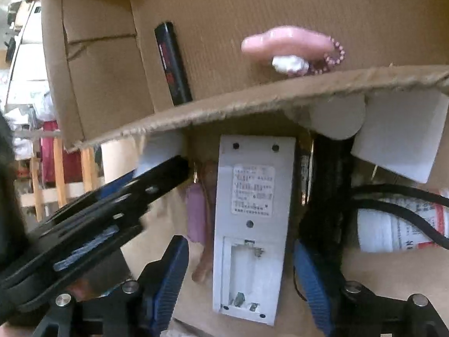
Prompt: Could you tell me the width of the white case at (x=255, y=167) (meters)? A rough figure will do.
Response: approx. 0.04 m

